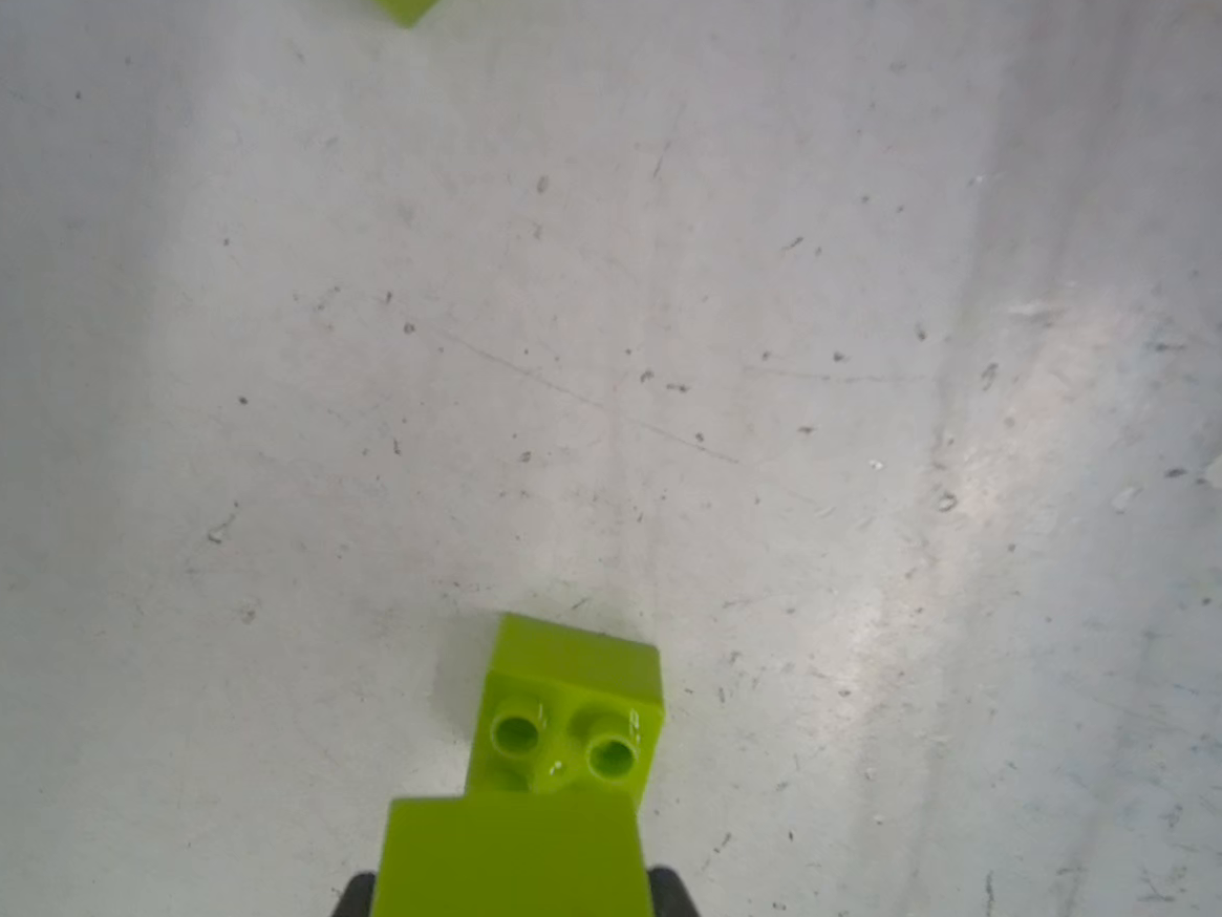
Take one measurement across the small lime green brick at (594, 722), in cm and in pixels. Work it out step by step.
True size ≈ 2.9 cm
Edges: (482, 701), (657, 735)
Size in pixels = √((657 - 482)² + (735 - 701)²) = 178 px
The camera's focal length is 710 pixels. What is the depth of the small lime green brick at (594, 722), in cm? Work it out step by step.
Depth = focal length × true size / size in pixels = 710 × 2.9 / 178 = 11.6 cm
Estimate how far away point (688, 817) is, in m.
0.139
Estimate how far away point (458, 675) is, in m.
0.134
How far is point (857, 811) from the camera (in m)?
0.135
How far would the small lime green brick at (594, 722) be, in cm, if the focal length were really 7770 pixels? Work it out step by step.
Depth = focal length × true size / size in pixels = 7770 × 2.9 / 178 = 126.6 cm
